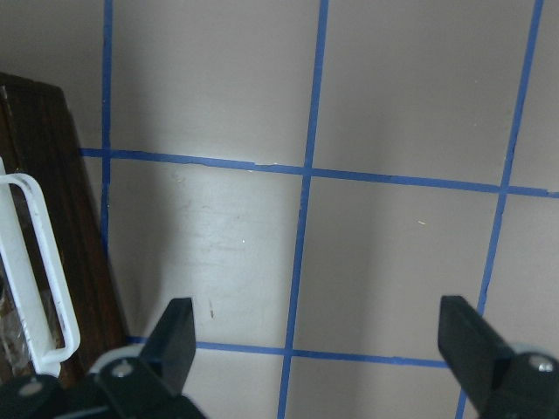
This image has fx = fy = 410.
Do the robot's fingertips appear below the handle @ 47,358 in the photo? No.
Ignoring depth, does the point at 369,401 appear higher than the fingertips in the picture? No.
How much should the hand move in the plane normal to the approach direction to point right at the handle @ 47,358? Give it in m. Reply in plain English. The alignment correction needed for the handle @ 47,358 in gripper coordinates is 0.217m to the left and 0.125m down.
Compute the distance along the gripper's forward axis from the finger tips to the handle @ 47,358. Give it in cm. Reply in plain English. Moving straight along its axis, the tool tip reaches the level of the handle @ 47,358 after 15.9cm.
